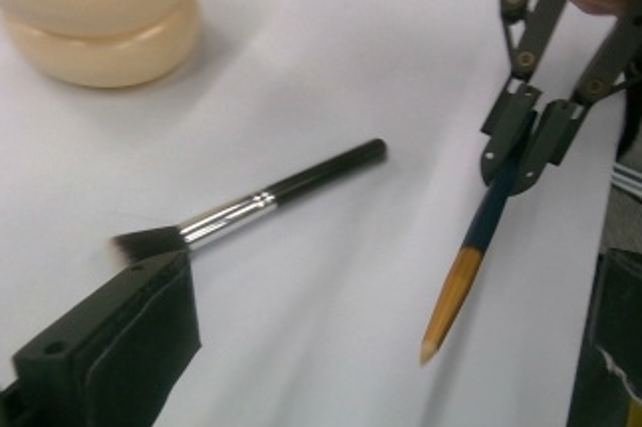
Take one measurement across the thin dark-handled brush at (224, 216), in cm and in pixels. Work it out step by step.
Real span ≈ 14.0 cm
Edge pixels: (123, 255), (384, 156)
Apparent span = √((384 - 123)² + (255 - 156)²) = 279 px
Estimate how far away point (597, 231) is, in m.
0.247
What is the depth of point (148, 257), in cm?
18.2
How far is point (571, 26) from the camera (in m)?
0.352
